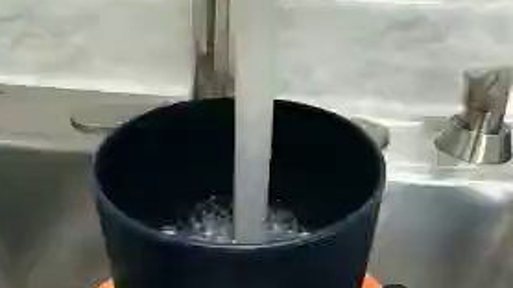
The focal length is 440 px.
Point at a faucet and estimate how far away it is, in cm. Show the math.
Pixel: (478, 137)
Edges: (467, 162), (500, 68)
Apparent span = sqrt((500 - 467)**2 + (162 - 68)**2) = 100 px
True span ~ 6.7 cm
Depth = focal length * true span / apparent span = 440 * 6.7 / 100 = 29.5 cm
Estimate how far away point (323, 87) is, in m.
0.409
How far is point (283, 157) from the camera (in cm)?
14.3
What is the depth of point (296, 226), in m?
0.146
